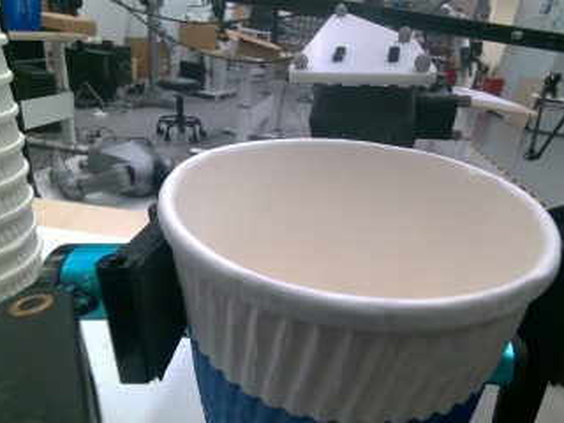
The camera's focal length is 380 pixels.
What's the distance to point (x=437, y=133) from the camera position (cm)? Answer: Roughly 15 centimeters
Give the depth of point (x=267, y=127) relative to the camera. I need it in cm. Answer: Roughly 334 centimeters
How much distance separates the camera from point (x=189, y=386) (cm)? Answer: Roughly 33 centimeters
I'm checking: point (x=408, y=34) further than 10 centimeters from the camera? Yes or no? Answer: Yes
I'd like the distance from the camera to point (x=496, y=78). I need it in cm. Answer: Roughly 360 centimeters
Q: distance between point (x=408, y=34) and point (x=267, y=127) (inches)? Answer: Roughly 129 inches
